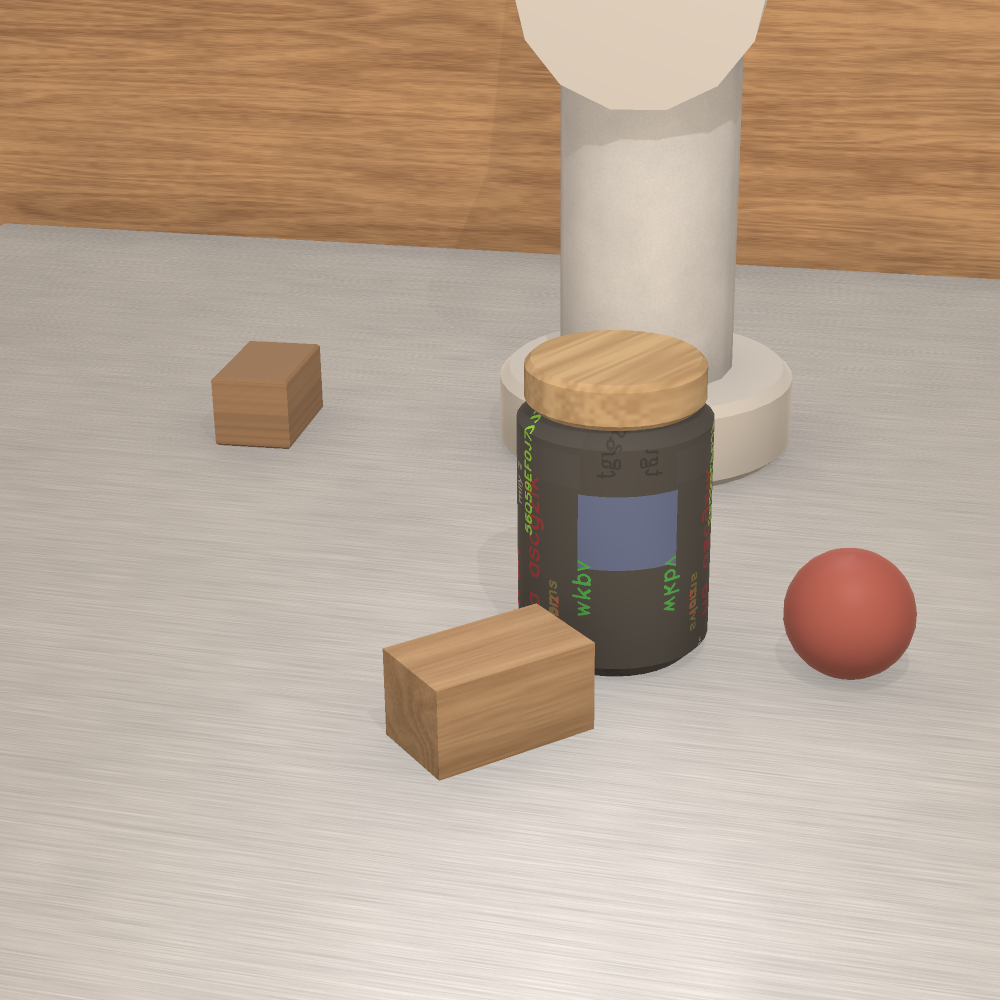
Hey, which is nearer the camera, the point at 45,424 or the block at pixel 488,690? The block at pixel 488,690
Hey, which is nearer the camera, the point at 477,131 or the ball at pixel 849,613? The ball at pixel 849,613
Hey, which is nearer the camera, the jar at pixel 617,493 or the point at 643,197? The jar at pixel 617,493
Hey, which is nearer the camera, the point at 517,358 or the point at 586,371? The point at 586,371
depth of the point at 586,619
Report lengths in centimetres. 60.5 centimetres
Checking: how far is the point at 532,522 from my camera right now in centimetres? 60.6 centimetres
